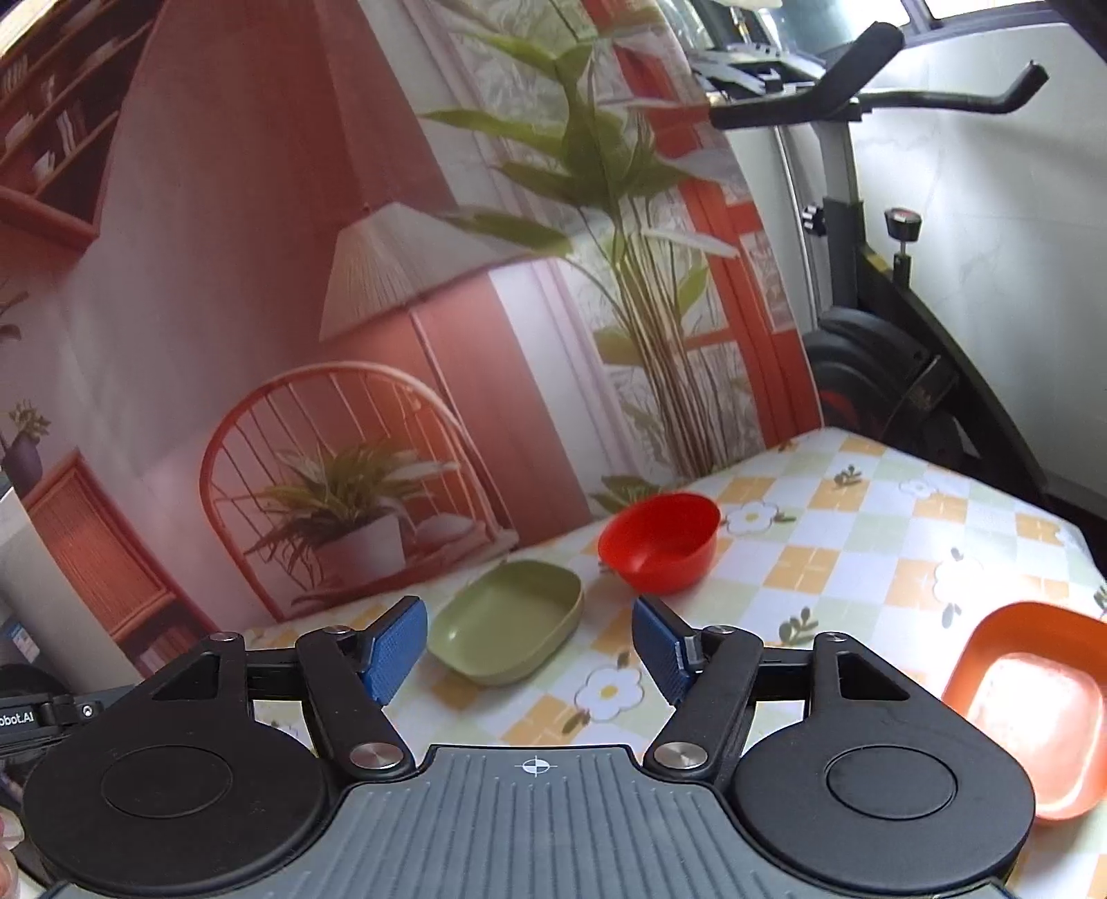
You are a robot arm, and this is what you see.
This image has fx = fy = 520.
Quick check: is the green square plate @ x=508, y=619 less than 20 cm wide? yes
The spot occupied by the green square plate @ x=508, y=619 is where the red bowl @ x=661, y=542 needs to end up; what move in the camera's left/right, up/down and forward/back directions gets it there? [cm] left by 15.1 cm, down by 7.8 cm, forward by 1.0 cm
